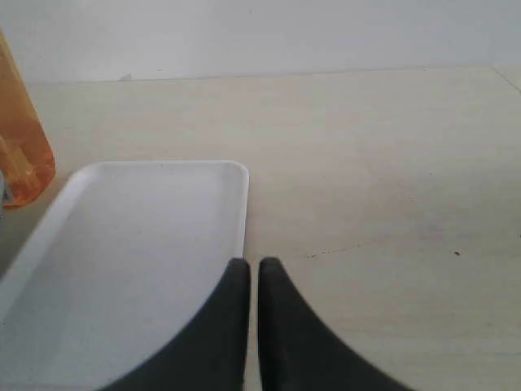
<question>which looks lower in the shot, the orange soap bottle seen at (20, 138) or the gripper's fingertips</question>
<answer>the gripper's fingertips</answer>
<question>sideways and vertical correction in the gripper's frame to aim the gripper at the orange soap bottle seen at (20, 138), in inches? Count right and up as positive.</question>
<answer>(-9.2, -1.3)</answer>
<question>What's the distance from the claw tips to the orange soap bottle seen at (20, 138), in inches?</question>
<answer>14.9</answer>
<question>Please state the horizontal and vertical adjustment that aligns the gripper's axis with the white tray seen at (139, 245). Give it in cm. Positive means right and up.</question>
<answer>(-10.5, -11.0)</answer>
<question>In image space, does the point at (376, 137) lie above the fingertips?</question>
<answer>yes</answer>
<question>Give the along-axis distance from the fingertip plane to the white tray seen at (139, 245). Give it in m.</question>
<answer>0.218</answer>
